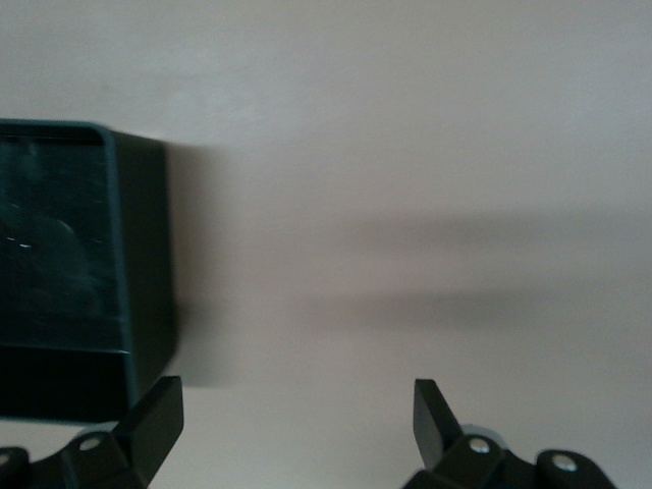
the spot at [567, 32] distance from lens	33 centimeters
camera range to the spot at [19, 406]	34 centimeters
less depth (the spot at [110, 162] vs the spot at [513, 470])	the spot at [513, 470]
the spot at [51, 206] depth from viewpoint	38 centimeters
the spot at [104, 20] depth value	35 centimeters
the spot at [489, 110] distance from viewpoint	34 centimeters
